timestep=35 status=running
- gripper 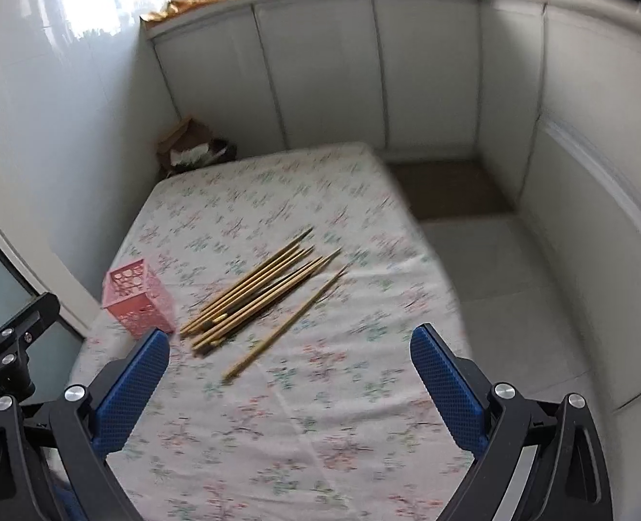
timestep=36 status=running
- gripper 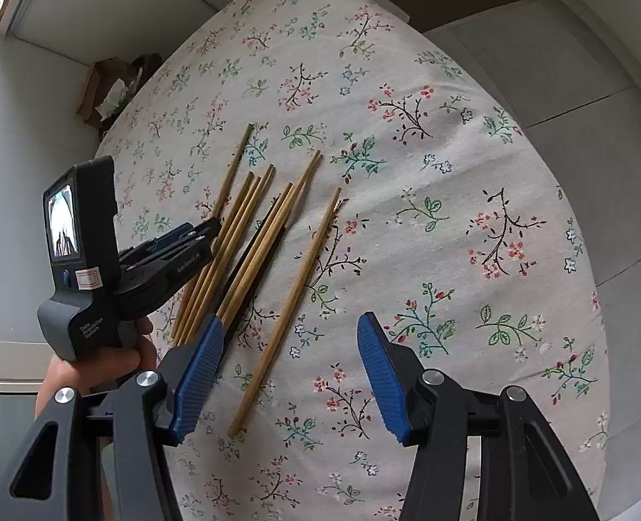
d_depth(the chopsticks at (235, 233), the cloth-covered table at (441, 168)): 2.9 inches
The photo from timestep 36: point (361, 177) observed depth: 8.2 inches
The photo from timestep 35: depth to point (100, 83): 21.3 inches
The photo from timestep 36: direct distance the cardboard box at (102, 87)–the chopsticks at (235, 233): 28.9 inches
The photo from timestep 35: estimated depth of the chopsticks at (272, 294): 16.6 inches
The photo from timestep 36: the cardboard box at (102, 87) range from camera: 21.4 inches
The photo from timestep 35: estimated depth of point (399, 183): 43.2 inches
